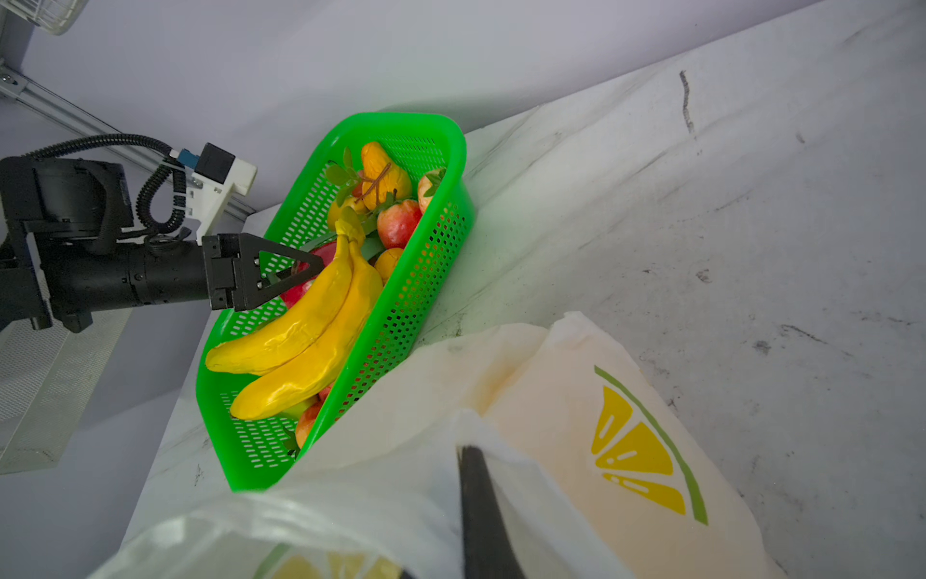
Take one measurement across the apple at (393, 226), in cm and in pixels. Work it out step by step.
Real size ≈ 5.6 cm
Edges: (383, 245), (409, 199)
Size in the image = √((409 - 383)² + (245 - 199)²) = 53 px
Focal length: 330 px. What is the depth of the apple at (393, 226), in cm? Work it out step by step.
Distance from the camera = focal length · real size / size in the image = 330 · 5.6 / 53 = 34.9 cm
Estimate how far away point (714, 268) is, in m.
0.240
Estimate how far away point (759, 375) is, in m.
0.207
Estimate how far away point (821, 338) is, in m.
0.199
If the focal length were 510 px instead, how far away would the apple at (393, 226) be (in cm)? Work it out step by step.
Distance from the camera = focal length · real size / size in the image = 510 · 5.6 / 53 = 53.9 cm
